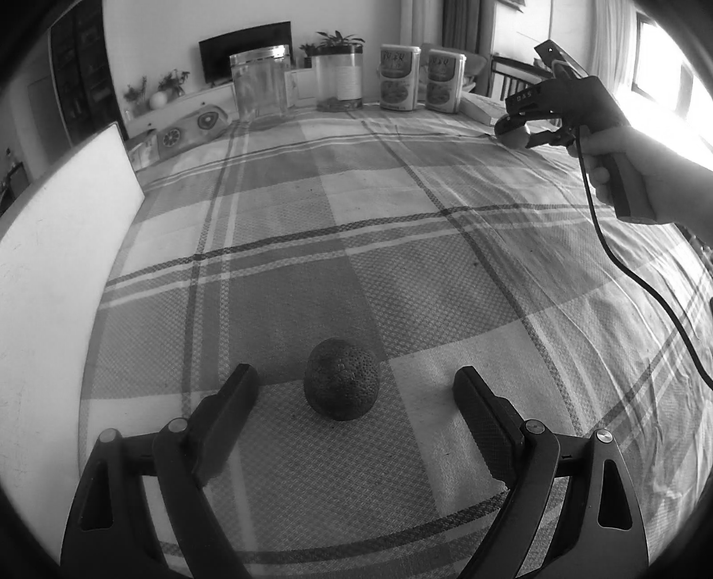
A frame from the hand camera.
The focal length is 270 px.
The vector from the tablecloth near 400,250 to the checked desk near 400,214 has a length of 3.9 centimetres.
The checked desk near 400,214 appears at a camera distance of 19.0 centimetres.
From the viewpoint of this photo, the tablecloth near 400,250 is 16.5 centimetres away.
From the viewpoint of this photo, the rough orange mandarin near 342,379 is 9.0 centimetres away.
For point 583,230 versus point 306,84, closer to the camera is point 583,230.
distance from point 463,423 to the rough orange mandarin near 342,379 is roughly 5.8 centimetres
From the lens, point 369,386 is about 9.3 centimetres away.
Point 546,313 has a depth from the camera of 13.4 centimetres.
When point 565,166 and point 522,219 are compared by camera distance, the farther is point 565,166.
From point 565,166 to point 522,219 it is 24.0 centimetres.
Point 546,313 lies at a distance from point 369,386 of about 11.9 centimetres.
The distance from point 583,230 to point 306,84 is 263.0 centimetres.
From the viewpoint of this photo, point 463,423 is 10.2 centimetres away.
